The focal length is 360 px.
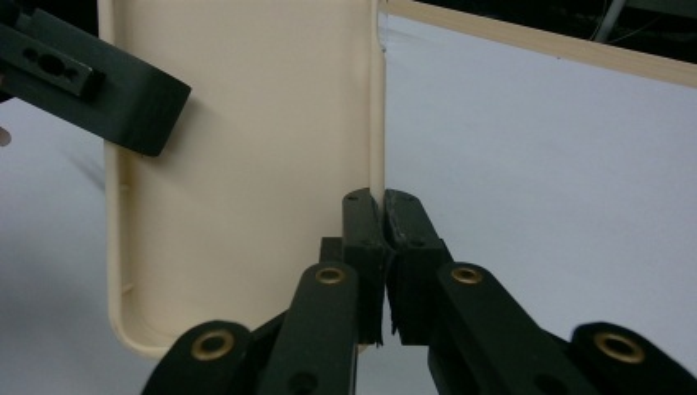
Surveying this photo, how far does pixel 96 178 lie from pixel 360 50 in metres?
0.25

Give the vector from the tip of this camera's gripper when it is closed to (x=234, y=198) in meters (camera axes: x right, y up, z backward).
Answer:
(-0.049, 0.006, -0.013)

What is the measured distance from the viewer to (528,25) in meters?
1.60

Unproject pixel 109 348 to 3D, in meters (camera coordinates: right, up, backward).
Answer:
(-0.124, -0.078, -0.184)

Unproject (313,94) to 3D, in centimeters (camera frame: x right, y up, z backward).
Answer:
(-1.1, 3.2, -11.3)

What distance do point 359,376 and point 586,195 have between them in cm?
18.2

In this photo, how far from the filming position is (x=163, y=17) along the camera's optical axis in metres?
0.12

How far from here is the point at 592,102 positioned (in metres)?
0.29

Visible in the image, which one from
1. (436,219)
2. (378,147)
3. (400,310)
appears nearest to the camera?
(400,310)

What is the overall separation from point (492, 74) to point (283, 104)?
0.884ft

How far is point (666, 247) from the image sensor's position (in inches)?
7.92

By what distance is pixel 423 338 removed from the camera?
0.256 ft

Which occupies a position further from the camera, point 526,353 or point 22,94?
point 22,94

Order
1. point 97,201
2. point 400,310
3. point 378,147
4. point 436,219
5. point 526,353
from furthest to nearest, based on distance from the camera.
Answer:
1. point 97,201
2. point 436,219
3. point 378,147
4. point 400,310
5. point 526,353

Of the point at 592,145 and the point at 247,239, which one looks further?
the point at 592,145

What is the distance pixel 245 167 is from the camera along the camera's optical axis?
0.12 m

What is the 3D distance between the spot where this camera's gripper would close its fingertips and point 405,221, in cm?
2.7

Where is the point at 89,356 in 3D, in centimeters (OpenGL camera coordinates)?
(-13.2, -8.1, -18.1)

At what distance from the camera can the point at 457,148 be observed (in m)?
0.27

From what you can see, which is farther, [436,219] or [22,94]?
[436,219]

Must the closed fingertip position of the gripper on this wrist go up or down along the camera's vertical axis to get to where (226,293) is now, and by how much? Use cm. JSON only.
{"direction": "down", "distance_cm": 2.5}

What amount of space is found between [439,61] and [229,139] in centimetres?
28.5

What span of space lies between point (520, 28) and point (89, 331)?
1.633 feet

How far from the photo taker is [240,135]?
123 millimetres

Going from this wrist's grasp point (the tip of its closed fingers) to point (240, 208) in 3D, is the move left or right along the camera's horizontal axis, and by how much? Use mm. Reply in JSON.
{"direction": "left", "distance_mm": 47}

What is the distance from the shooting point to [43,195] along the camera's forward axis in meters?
0.26

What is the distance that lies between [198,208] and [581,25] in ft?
6.33
